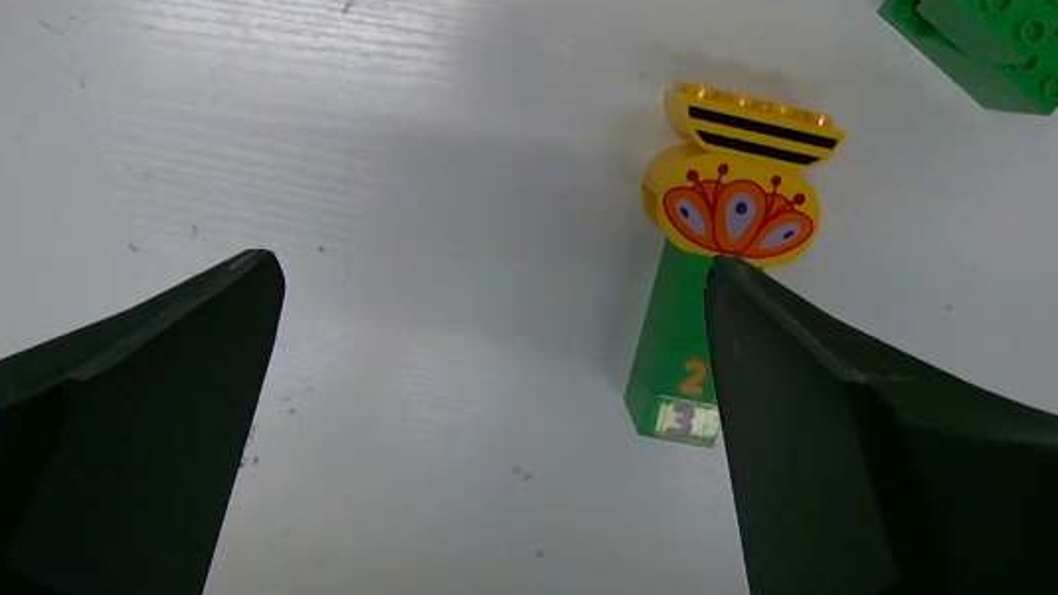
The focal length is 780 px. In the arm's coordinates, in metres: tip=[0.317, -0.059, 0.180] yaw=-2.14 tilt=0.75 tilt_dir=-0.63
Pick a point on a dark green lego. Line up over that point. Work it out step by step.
Dark green lego: at (983, 0)
Where the gripper would land: (473, 171)
Offset right in the picture ≈ 0.167 m
Offset up in the picture ≈ 0.065 m
Picture right, in the arm's axes = (cos(yaw), sin(yaw)) = (cos(-2.14), sin(-2.14)) = (-0.539, -0.842)
Picture up, in the arm's axes = (-sin(yaw), cos(yaw)) = (0.842, -0.539)
Move = offset right * picture right + offset up * picture up = 0.167 * (-0.539, -0.842) + 0.065 * (0.842, -0.539) = (-0.035, -0.176) m
Target = tip + move = (0.317, -0.059) + (-0.035, -0.176) = (0.282, -0.235) m
Length of the move = sqrt((-0.035)^2 + (-0.176)^2) = 0.179 m
Lined up before moving (within 0.02 m)? 0.179 >= 0.02, so no
